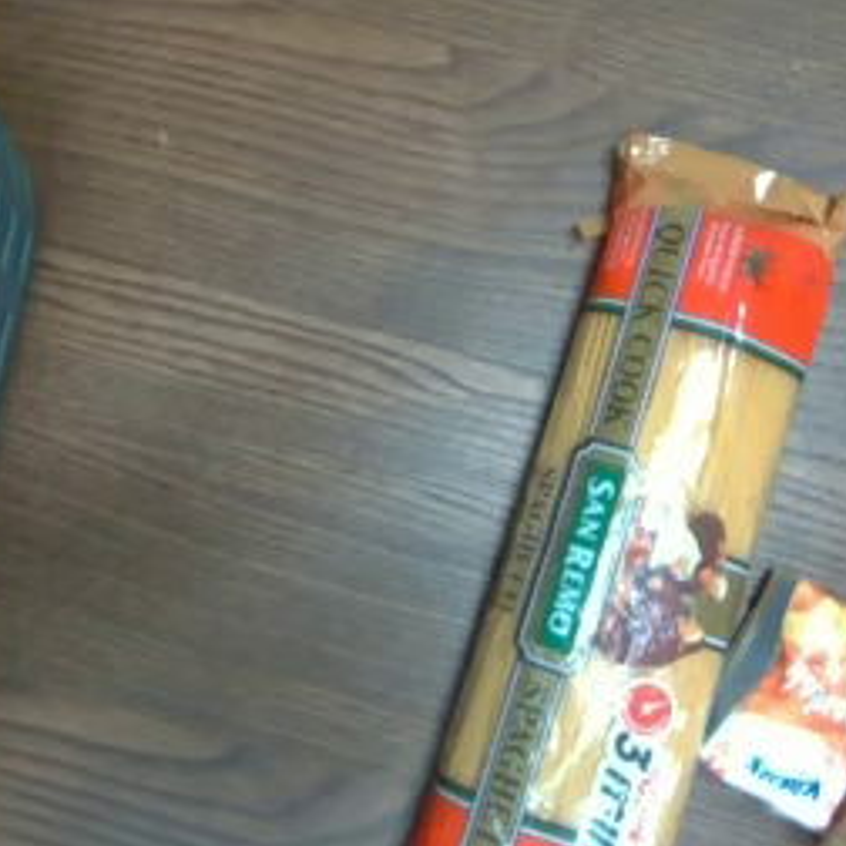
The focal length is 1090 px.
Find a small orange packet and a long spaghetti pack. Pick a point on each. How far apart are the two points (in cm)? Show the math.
Small orange packet: pixel (820, 676), depth ≈ 37.2 cm
Long spaghetti pack: pixel (619, 599), depth ≈ 37.2 cm
Difference across the image ≈ 7.4 cm
Depth difference = 37.2 - 37.2 = 0.0 cm
Distance = √(difference across the image² + depth difference²) = √(7.4² + 0.0²) = 7.4 cm
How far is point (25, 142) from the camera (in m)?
0.44
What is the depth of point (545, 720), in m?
0.37
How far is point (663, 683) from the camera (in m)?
0.37
